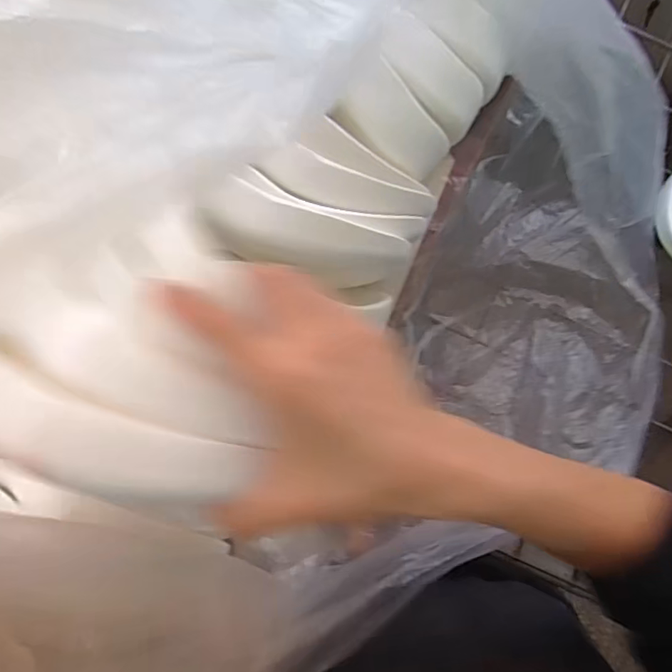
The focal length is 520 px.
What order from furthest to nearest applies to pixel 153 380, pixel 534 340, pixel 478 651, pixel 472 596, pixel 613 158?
1. pixel 534 340
2. pixel 613 158
3. pixel 472 596
4. pixel 478 651
5. pixel 153 380

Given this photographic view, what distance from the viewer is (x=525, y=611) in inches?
13.09

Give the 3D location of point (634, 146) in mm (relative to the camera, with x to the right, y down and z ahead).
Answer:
(263, -165, 452)

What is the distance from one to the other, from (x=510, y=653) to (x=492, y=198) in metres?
0.43

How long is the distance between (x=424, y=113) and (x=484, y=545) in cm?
36.2

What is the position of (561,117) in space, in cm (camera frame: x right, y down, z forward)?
(19.5, -18.5, 45.0)

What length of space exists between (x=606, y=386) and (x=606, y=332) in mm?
59

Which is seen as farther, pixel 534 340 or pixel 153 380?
pixel 534 340

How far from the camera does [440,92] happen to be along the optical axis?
46.7cm

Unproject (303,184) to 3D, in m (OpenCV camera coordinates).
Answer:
(-0.023, -0.123, 0.452)

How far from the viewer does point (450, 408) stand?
0.52m

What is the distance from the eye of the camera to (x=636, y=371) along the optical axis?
512mm

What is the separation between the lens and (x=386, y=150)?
47.2cm

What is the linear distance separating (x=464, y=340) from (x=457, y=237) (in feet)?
0.35

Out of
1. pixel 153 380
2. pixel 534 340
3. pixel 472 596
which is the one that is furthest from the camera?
pixel 534 340

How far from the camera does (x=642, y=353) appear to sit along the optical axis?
513mm

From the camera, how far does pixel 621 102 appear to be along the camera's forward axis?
0.42 meters

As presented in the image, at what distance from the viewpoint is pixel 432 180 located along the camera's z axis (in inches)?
21.72

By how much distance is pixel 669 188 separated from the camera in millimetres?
533

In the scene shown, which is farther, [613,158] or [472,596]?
[613,158]

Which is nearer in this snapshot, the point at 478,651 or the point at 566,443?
the point at 478,651

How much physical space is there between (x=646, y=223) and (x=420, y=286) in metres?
0.24

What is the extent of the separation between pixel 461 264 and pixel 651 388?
0.23 metres
